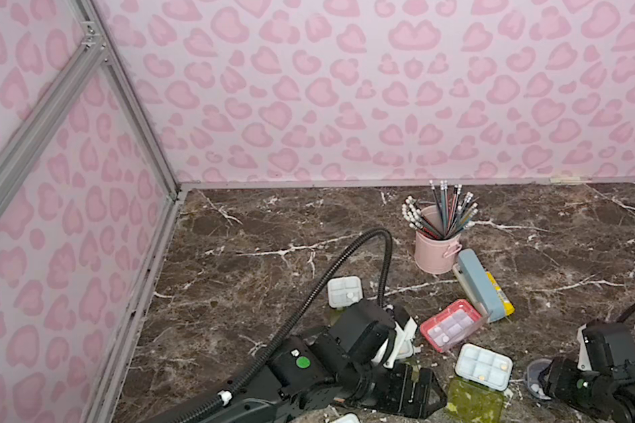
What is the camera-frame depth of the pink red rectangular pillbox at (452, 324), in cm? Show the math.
Opposite edges: (426, 340), (477, 308)
Physical span ≈ 12.1 cm
Span in pixels = √((477 - 426)² + (340 - 308)²) = 60 px
Focal length ≈ 500 px
Distance = focal length × physical span / span in pixels = 500 × 12.1 / 60 = 100.8 cm
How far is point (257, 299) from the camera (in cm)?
103.3
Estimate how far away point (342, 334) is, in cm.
59.7
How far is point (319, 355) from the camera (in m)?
0.61
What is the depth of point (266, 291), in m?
1.04
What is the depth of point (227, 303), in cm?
102.9
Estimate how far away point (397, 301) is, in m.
1.03
